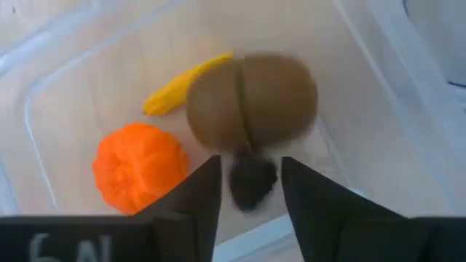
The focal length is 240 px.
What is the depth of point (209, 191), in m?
0.071
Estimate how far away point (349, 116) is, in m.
0.139
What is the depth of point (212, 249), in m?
0.080
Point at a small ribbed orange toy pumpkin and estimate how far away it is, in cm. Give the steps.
Pixel: (140, 164)
Endpoints: (97, 188), (177, 142)
Apparent span = √((177 − 97)² + (188 − 142)²) = 92 px
True span ≈ 4.7 cm
Distance from the camera = focal length × true span ÷ apparent span = 240 × 4.7 ÷ 92 = 12.3 cm
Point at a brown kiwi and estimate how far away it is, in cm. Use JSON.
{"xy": [251, 105], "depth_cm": 10.1}
